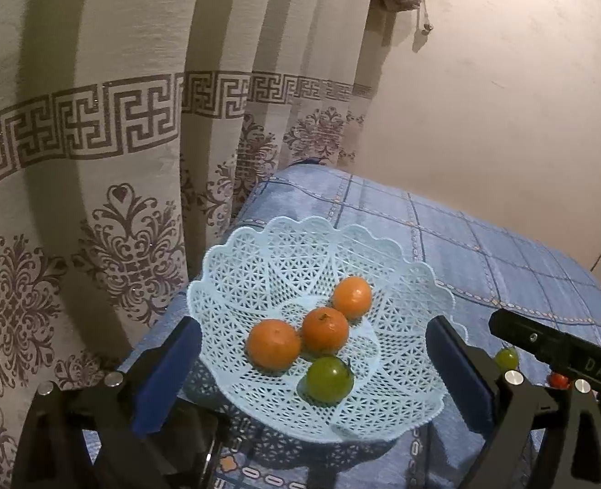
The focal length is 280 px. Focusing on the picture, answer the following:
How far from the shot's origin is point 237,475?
0.13m

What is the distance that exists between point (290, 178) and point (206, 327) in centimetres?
33.2

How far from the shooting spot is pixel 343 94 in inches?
26.00

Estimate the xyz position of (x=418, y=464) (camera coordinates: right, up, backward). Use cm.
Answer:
(8.6, -16.5, -14.8)

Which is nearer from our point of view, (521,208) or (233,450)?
(233,450)

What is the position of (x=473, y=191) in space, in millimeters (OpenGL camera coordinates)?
(747, 228, -1037)

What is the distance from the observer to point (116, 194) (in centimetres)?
16.2

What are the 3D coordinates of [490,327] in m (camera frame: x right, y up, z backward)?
(0.123, -0.055, -0.146)

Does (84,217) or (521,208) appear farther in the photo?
(521,208)

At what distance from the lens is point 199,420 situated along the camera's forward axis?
15.5 centimetres

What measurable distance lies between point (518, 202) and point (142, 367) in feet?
4.52

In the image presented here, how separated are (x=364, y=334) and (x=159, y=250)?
0.20m

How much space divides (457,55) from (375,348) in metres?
1.15

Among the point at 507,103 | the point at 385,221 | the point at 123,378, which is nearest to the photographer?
the point at 123,378

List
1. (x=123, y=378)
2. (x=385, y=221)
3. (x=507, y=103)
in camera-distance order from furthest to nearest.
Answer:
(x=507, y=103) > (x=385, y=221) > (x=123, y=378)

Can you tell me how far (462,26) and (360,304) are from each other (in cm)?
118.9

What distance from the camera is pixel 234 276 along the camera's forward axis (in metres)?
0.24

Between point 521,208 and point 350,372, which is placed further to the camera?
point 521,208

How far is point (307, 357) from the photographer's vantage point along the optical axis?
21.6 centimetres

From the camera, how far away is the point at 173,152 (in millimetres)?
186

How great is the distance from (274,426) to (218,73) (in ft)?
0.93

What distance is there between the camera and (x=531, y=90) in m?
0.73

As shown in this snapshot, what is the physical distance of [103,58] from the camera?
110mm
